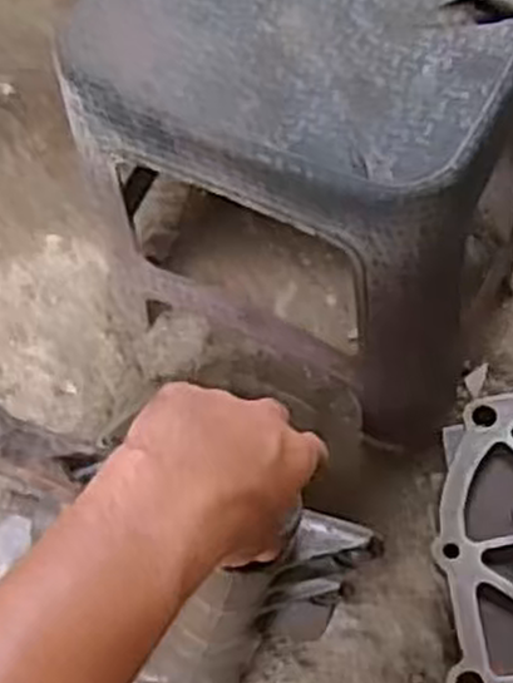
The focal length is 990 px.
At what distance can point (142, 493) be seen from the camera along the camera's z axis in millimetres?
334

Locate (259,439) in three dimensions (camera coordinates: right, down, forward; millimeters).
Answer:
(1, 40, 398)

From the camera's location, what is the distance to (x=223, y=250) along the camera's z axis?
0.895 meters

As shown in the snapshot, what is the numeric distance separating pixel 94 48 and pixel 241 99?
0.317 ft

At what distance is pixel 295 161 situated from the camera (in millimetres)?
586

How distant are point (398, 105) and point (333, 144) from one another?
4.8 centimetres

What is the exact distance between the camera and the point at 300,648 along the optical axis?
0.728m

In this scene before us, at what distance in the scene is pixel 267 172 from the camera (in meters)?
0.596

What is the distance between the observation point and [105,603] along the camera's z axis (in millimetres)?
297

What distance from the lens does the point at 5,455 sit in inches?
18.39

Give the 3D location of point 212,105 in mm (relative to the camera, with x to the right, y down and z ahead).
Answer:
(-25, -140, 605)

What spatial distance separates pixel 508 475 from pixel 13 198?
590mm

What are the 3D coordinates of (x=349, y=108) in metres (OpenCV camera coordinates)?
(0.056, -0.138, 0.598)

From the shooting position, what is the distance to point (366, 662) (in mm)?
717

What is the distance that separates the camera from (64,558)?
0.309m

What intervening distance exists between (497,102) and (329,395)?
1.036 feet
